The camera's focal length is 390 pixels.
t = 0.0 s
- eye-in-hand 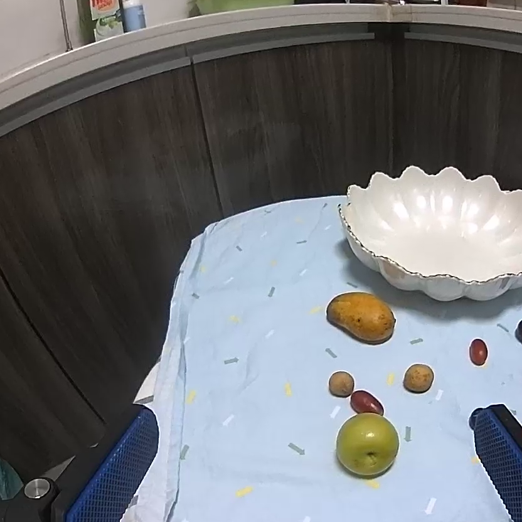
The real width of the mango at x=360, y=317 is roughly 0.05 m.
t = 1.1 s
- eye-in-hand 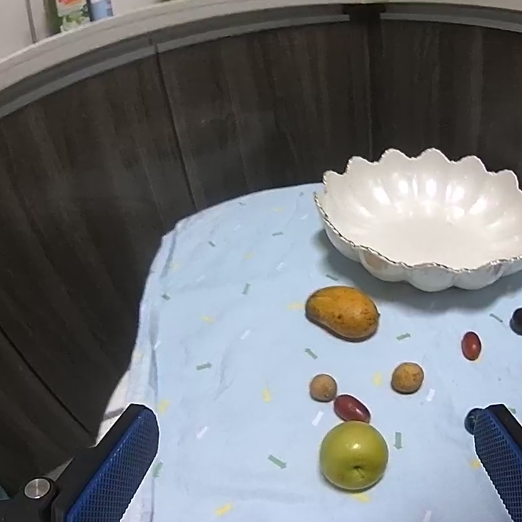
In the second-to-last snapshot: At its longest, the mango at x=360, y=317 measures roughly 0.07 m.
